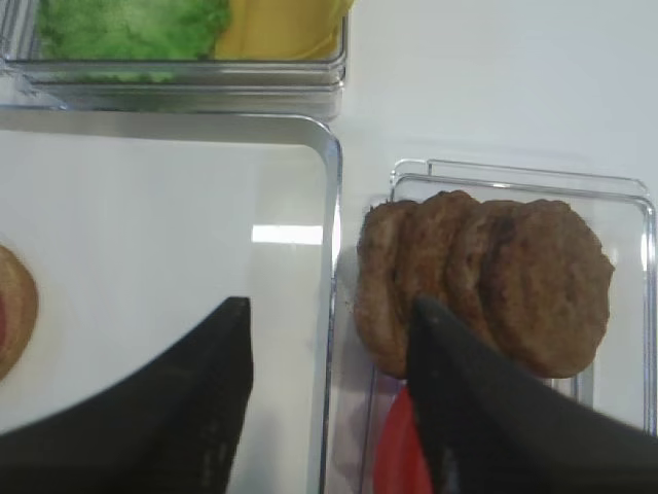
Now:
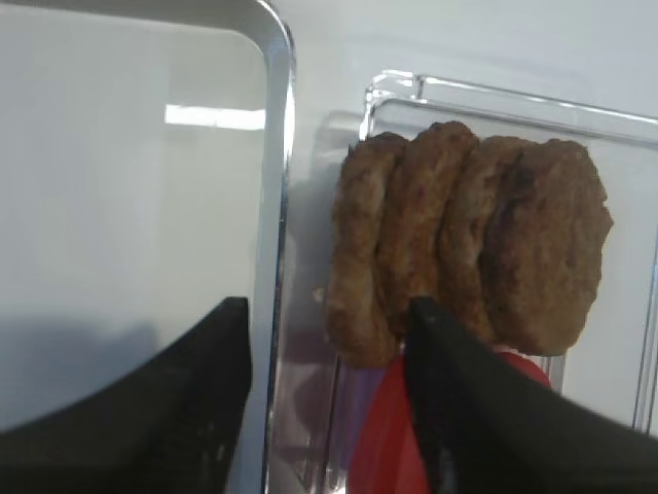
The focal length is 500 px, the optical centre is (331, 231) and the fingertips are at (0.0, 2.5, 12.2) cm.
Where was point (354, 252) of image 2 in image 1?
[371, 272]
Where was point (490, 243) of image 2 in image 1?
[485, 273]
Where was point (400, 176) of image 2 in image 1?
[409, 225]
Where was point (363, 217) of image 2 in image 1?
[377, 249]
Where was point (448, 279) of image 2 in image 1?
[455, 302]
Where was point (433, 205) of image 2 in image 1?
[436, 245]
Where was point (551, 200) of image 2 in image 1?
[535, 241]
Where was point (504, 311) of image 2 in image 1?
[501, 326]
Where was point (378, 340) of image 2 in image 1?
[397, 344]
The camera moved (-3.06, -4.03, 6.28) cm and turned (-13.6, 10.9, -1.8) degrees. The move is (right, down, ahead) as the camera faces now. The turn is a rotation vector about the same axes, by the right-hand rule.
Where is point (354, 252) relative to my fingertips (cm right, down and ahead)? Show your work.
Match in image 1: (371, 272)
Lens distortion: small
With the camera's turn undone = (371, 272) rotated by (13.6, -10.9, 1.8) degrees = (276, 152)
Disparity in y = 152 - 252 = -100 px
Pixels from centre = 152 - 231 = -79 px
Depth = (focal length * move down - pixels from centre * move ahead) / disparity = (500 * (-4.03) - (-79) * 6.28) / (-100) = (-2015 - (-496.12)) / (-100) = -1518.88 / (-100) = 15.2 cm
Right of the camera = (x - centre x) * depth / focal length = (354 - 331) * 15.2 / 500 = 0.7 cm
Down from the camera = (y - centre y) * depth / focal length = (252 - 231) * 15.2 / 500 = 0.6 cm
From the fingertips = (right, down, depth) - fingertips = (0.7, 0.6, 15.2) - (0.0, 2.5, 12.2) = (0.7, -1.9, 3.0) cm
Between the fingers? no
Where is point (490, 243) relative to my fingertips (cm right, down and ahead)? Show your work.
Match in image 1: (485, 273)
Lens distortion: small
With the camera's turn undone = (485, 273) rotated by (13.6, -10.9, 1.8) degrees = (386, 157)
Disparity in x = 386 - 490 = -104 px
Pixels from centre = 386 - 331 = 55 px
Depth = (focal length * move right - pixels from centre * move ahead) / disparity = (500 * (-3.06) - 55 * 6.28) / (-104) = (-1530 - 345.4) / (-104) = -1875.4 / (-104) = 18.0 cm
Right of the camera = (x - centre x) * depth / focal length = (490 - 331) * 18.0 / 500 = 5.7 cm
Down from the camera = (y - centre y) * depth / focal length = (243 - 231) * 18.0 / 500 = 0.4 cm
From the fingertips = (right, down, depth) - fingertips = (5.7, 0.4, 18.0) - (0.0, 2.5, 12.2) = (5.7, -2.1, 5.8) cm
Between the fingers? no
